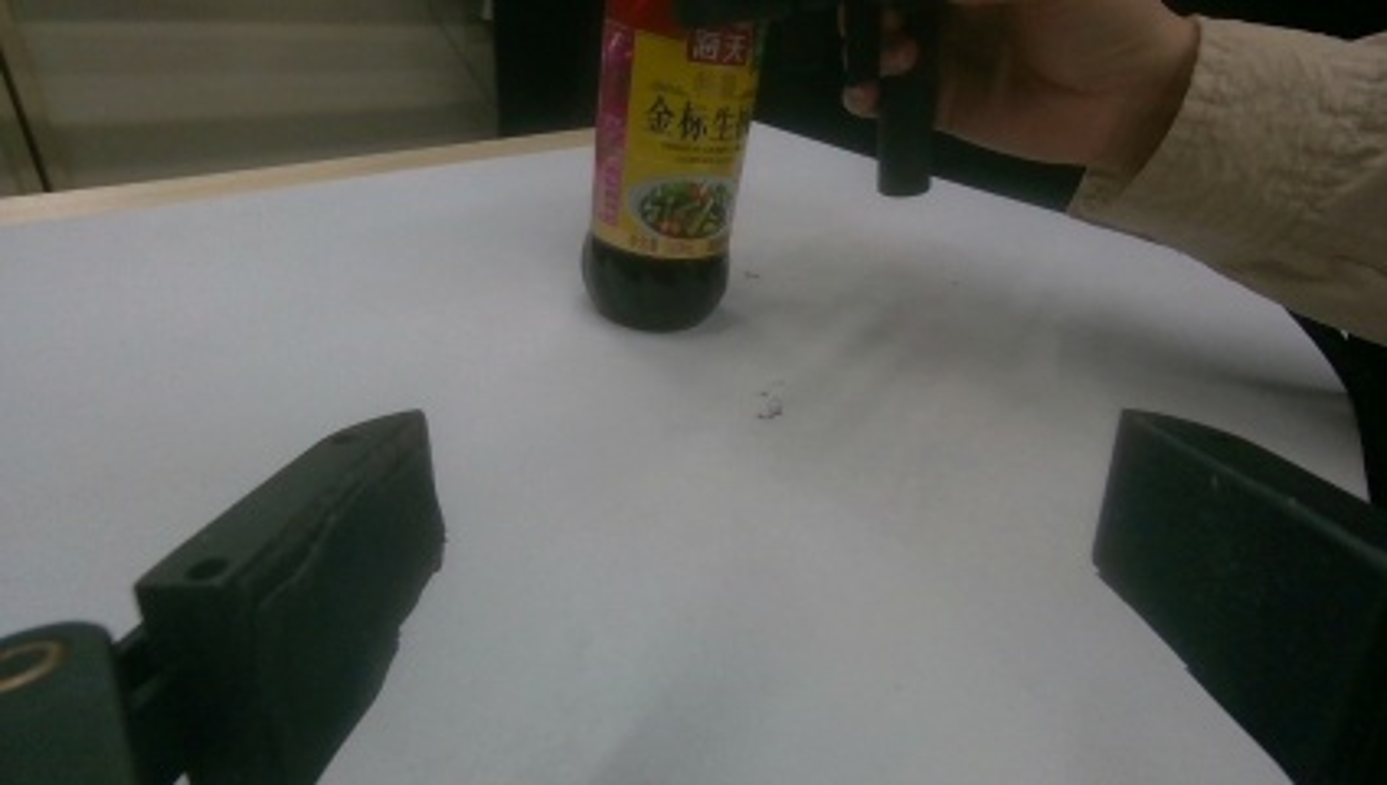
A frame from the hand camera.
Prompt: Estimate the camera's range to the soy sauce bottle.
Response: The soy sauce bottle sits about 254 mm away.

